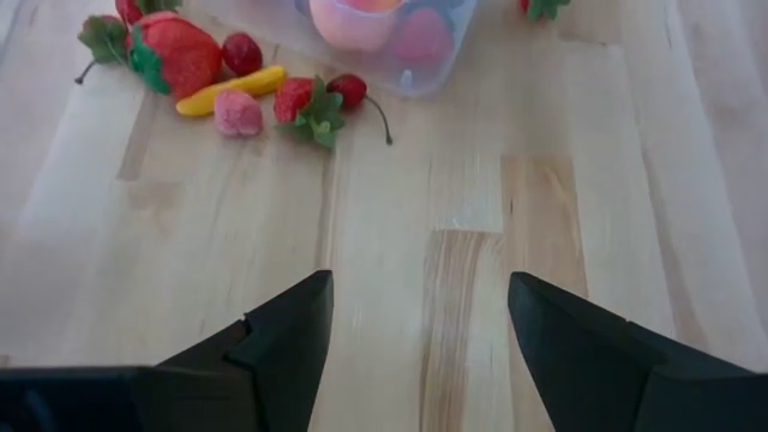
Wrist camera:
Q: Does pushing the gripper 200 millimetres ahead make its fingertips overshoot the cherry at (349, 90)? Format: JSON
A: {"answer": true}
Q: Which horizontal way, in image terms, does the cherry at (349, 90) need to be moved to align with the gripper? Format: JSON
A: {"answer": "right"}
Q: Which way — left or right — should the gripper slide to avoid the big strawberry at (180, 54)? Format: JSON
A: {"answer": "right"}
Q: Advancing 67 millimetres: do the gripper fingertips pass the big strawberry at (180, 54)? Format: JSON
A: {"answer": false}
